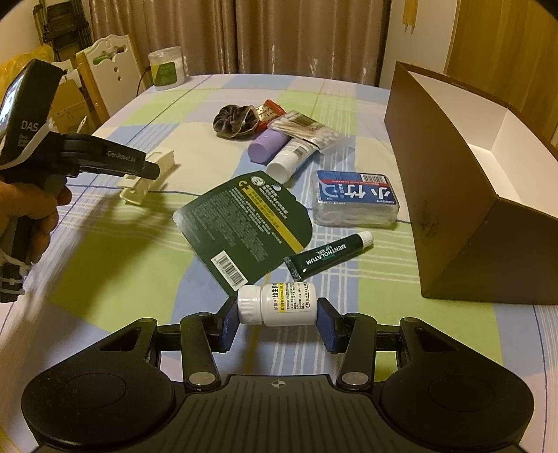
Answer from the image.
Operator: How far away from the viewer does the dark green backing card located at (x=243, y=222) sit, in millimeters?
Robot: 224 millimeters
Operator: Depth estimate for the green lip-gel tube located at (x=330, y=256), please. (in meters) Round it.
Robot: 0.22 meters
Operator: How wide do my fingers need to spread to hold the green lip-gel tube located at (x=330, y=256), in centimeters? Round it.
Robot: 2 centimeters
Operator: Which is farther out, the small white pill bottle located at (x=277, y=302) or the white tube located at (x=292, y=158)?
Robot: The white tube
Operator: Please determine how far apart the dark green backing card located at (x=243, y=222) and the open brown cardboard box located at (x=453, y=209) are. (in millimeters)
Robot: 171 millimeters
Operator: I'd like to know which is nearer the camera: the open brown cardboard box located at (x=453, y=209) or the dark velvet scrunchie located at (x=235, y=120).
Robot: The open brown cardboard box
